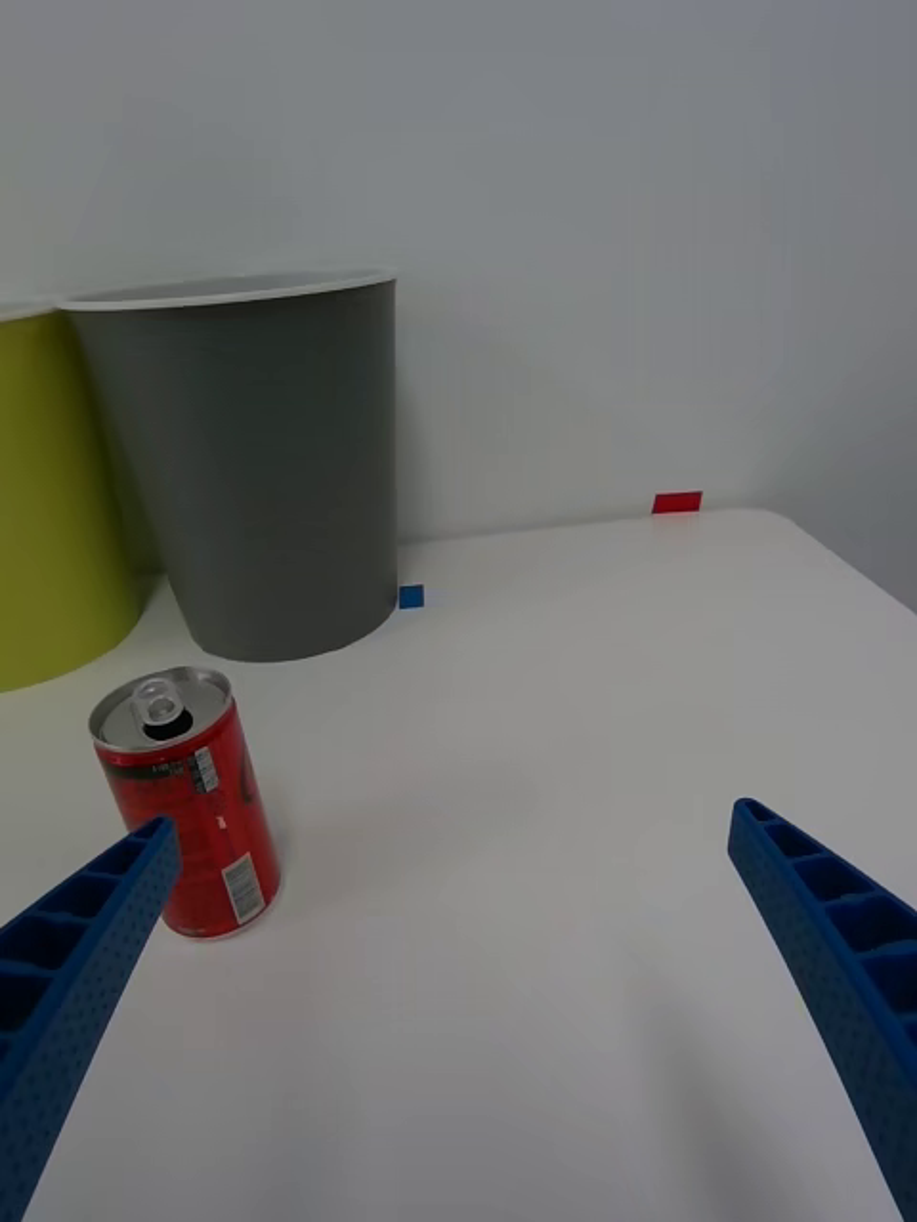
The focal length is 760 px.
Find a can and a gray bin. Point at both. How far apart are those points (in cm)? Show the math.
Can: pixel (182, 745), depth ≈ 26.3 cm
Gray bin: pixel (262, 451), depth ≈ 42.8 cm
Gap across the image ≈ 14.0 cm
Depth gap = 42.8 − 26.3 = 16.5 cm
Total distance = √(gap across the image² + depth gap²) = √(14.0² + 16.5²) = 21.6 cm
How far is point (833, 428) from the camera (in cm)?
65.3
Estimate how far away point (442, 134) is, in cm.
52.0
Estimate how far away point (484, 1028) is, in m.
0.266
